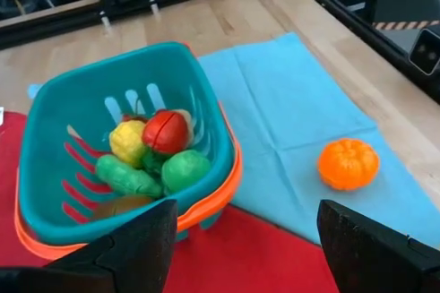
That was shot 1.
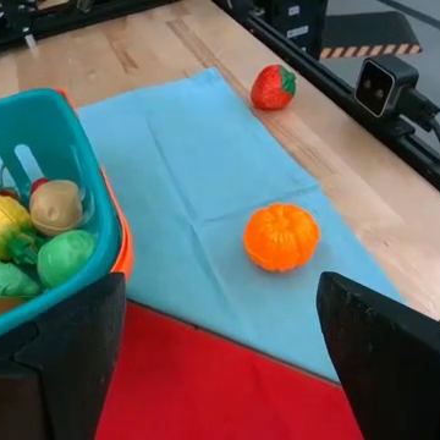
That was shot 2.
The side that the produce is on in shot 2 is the left.
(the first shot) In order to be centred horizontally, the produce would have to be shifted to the right.
